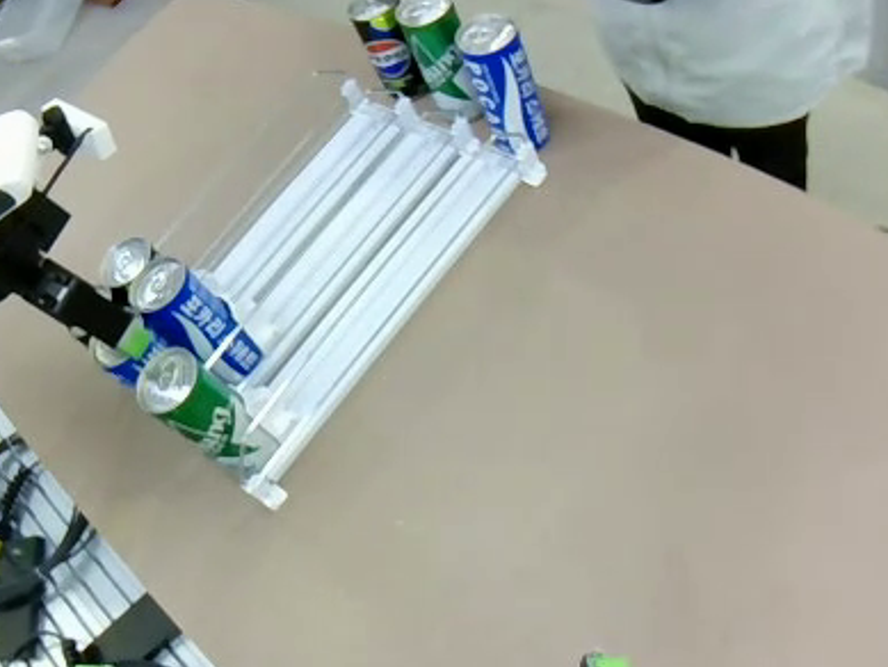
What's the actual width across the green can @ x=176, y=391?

about 4.5 cm

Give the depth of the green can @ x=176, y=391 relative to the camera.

about 57.3 cm

